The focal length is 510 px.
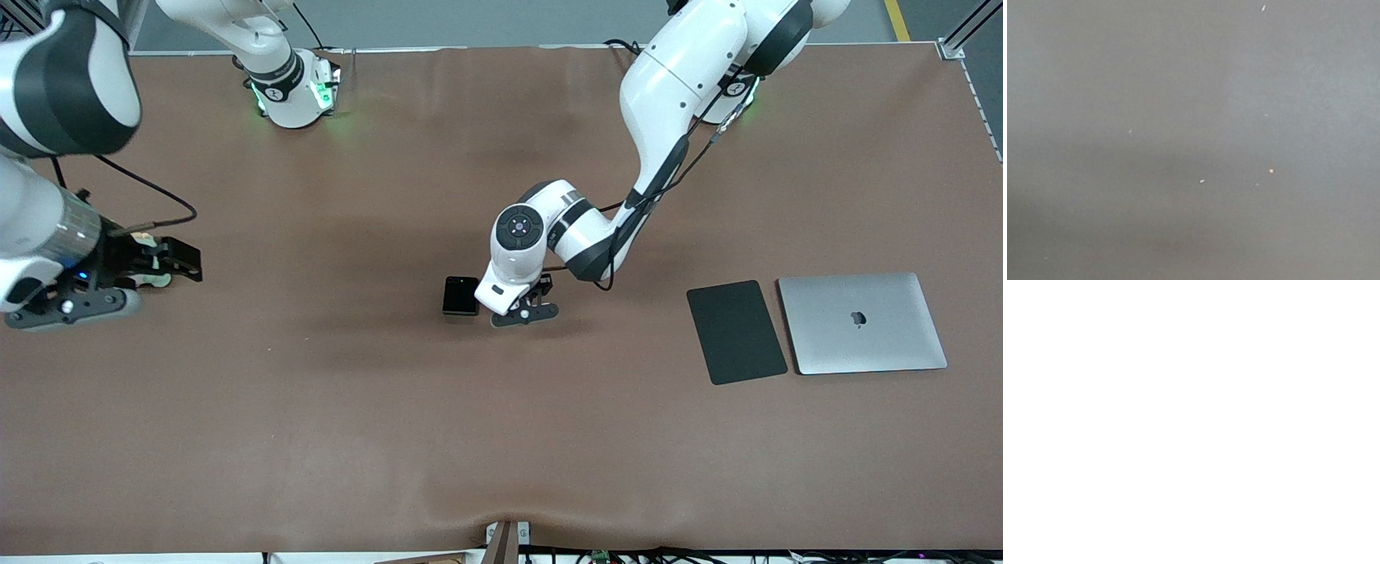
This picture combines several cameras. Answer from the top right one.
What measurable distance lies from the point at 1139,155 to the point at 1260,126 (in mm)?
144

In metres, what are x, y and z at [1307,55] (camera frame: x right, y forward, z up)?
(0.127, 0.565, 0.094)

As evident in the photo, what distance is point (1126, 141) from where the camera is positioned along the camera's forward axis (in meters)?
0.598

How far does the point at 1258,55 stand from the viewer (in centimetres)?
57.3

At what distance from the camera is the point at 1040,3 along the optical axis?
0.605 m

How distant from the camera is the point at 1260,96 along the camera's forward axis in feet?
1.882

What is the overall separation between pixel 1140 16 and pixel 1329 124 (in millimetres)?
243

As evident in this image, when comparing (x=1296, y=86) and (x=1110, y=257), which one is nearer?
(x=1296, y=86)

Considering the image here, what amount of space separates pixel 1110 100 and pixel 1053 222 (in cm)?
15.8

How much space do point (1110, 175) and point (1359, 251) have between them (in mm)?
302

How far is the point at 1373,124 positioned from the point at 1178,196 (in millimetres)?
238

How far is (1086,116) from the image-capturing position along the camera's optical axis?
60.3 cm

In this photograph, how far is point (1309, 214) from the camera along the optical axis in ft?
1.874

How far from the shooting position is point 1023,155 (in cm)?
61.6

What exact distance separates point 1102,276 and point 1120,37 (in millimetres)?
277

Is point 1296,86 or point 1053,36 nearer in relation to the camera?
point 1296,86

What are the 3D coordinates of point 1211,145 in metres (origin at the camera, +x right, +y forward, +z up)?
(0.021, 0.584, -0.007)

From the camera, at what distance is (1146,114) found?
1.946ft

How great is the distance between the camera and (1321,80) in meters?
0.564

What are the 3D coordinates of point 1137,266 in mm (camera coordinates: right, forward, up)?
(-65, 602, -149)
